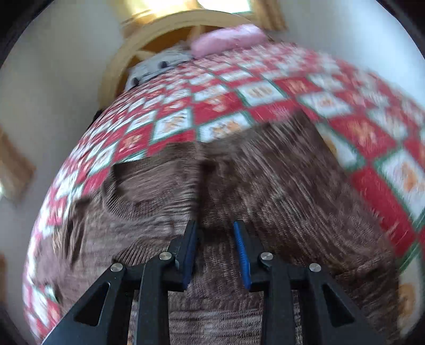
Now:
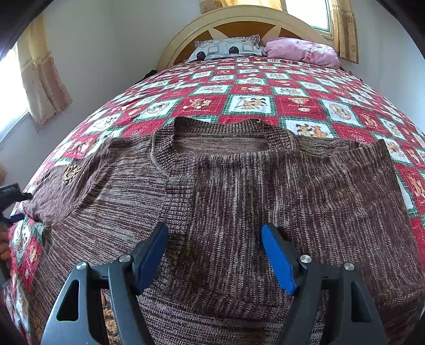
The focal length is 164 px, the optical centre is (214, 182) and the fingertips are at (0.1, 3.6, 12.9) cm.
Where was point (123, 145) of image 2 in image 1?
[84, 202]
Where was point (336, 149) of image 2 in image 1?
[248, 137]
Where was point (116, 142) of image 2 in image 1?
[79, 202]
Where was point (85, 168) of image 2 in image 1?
[65, 230]
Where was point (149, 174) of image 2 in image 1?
[106, 221]
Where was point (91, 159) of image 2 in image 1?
[66, 222]
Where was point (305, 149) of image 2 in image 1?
[216, 152]
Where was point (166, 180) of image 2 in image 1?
[117, 222]
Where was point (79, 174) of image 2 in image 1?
[62, 237]
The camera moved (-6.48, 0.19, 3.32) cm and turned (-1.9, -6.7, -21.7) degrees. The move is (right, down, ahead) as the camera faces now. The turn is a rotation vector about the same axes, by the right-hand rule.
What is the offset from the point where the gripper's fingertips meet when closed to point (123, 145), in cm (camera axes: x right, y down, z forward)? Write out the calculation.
Same point in image 1: (84, 202)
Lens distortion: too large to triangulate
Depth ≈ 22.0 cm
Right of the camera ≈ -14.0 cm
Down from the camera ≈ -5.8 cm
Offset = (right, down, depth) − fingertips = (-14.0, -5.8, 22.0) − (0.1, 3.6, 12.9) = (-14.1, -9.4, 9.1) cm
Would closing now pinch that exact spot? no
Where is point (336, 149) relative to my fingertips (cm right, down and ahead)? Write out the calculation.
Same point in image 1: (248, 137)
Lens distortion: too large to triangulate
Depth ≈ 14.6 cm
Right of the camera ≈ 14.1 cm
Down from the camera ≈ -3.8 cm
Offset = (right, down, depth) − fingertips = (14.1, -3.8, 14.6) − (0.1, 3.6, 12.9) = (14.0, -7.4, 1.7) cm
Would closing now pinch that exact spot? no
